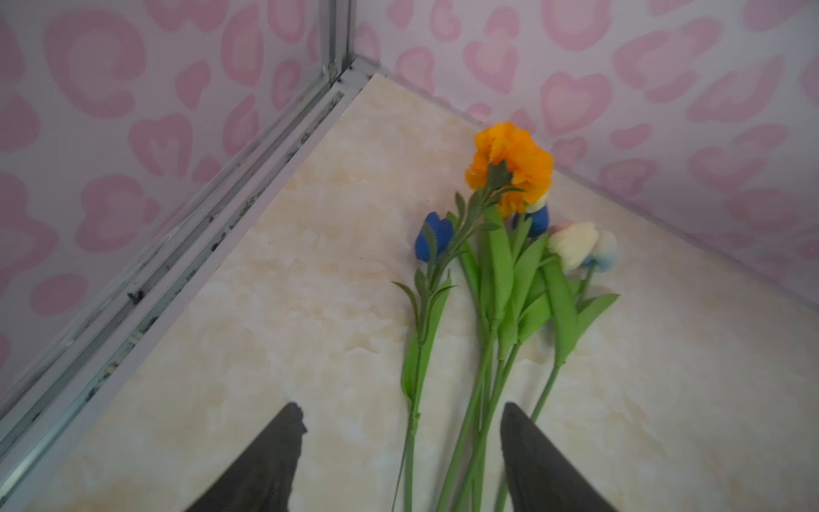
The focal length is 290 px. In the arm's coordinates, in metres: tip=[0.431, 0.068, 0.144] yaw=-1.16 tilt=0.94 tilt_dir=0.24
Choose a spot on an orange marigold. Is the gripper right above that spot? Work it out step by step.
Orange marigold: at (510, 163)
Where the gripper would land: (355, 413)
Offset right in the picture ≈ 0.105 m
Offset up in the picture ≈ 0.167 m
Picture right, in the arm's axes = (cos(yaw), sin(yaw)) = (cos(-1.16), sin(-1.16)) = (0.399, -0.917)
Picture up, in the arm's axes = (-sin(yaw), cos(yaw)) = (0.917, 0.399)
Move = offset right * picture right + offset up * picture up = 0.105 * (0.399, -0.917) + 0.167 * (0.917, 0.399) = (0.195, -0.030) m
New position = tip + move = (0.431, 0.068) + (0.195, -0.030) = (0.626, 0.038) m
Distance to move = sqrt(0.195^2 + (-0.030)^2) = 0.197 m
Lined up (within 0.02 m)? 0.197 >= 0.02, so no
